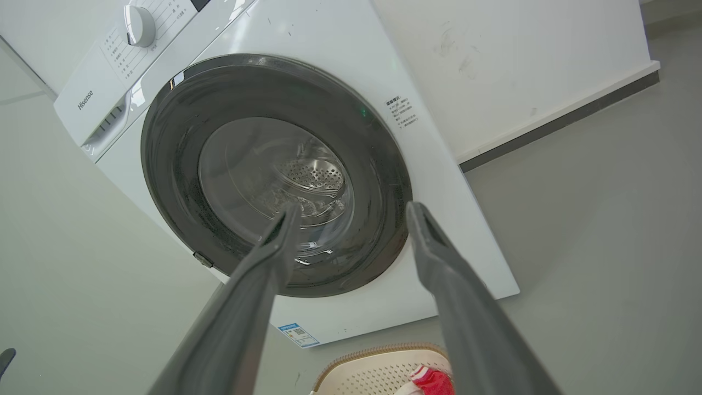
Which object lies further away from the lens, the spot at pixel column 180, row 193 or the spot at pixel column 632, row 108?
the spot at pixel column 632, row 108
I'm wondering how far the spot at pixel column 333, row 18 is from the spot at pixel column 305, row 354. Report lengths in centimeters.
around 87.7 cm
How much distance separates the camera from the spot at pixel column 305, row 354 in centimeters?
around 83.2 cm
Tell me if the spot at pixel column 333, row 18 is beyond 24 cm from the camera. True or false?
true
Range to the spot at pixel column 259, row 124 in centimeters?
around 46.4 cm
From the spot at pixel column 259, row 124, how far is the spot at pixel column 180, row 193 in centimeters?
around 21.5 cm
